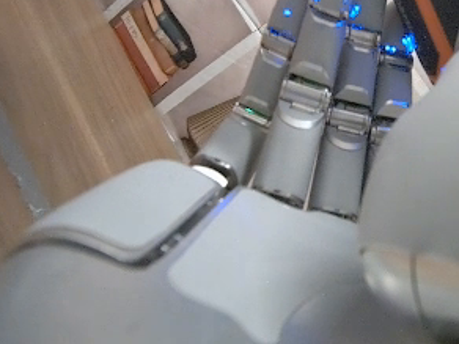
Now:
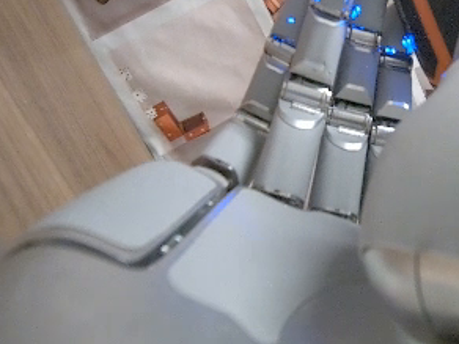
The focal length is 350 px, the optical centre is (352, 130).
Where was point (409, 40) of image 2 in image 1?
moved
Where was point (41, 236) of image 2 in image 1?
on the gripper
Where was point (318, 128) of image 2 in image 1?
moved
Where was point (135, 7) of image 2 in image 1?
hidden
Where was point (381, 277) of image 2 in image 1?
moved
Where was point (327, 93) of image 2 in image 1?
moved
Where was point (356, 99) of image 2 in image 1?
moved
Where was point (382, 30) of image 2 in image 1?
moved
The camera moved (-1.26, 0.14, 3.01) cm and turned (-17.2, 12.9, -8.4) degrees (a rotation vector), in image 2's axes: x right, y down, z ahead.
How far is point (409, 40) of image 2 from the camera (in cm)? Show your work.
Match in image 1: it moved, so can't triangulate
Depth by eye: about 13.0 cm
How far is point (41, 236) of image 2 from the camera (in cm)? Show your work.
Match in image 1: it moves with the camera, so can't triangulate
Depth by eye: about 5.4 cm
